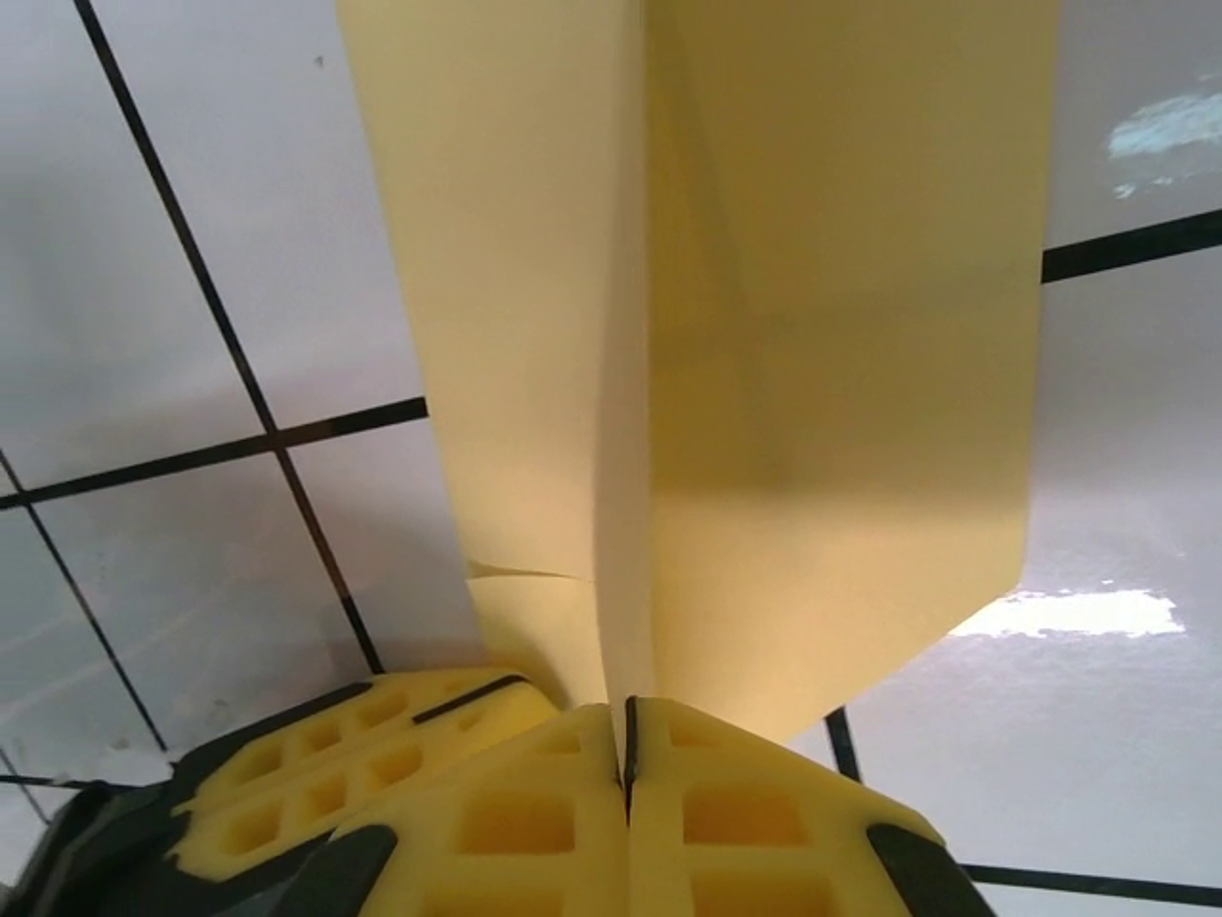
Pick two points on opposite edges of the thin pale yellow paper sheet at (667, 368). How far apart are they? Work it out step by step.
Real span ≈ 9.4 cm
Opposite edges: (424, 368), (1033, 368)
Span in pixels = 1033 - 424 = 609 px
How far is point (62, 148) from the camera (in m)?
0.146
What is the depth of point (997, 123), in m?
0.088
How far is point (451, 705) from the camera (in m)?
0.141
